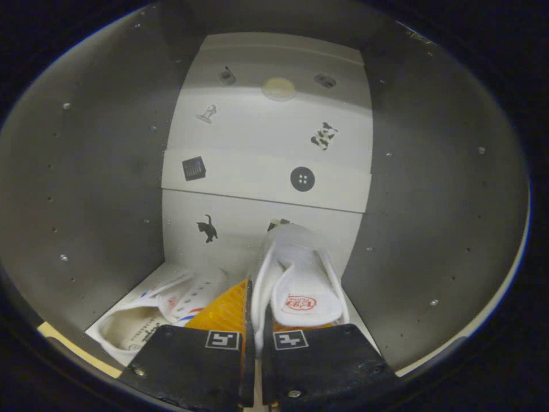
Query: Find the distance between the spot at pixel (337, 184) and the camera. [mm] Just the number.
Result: 293
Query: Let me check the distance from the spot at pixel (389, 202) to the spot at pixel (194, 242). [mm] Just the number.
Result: 318
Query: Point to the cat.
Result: (207, 229)
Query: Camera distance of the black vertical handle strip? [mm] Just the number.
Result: Black vertical handle strip not visible.
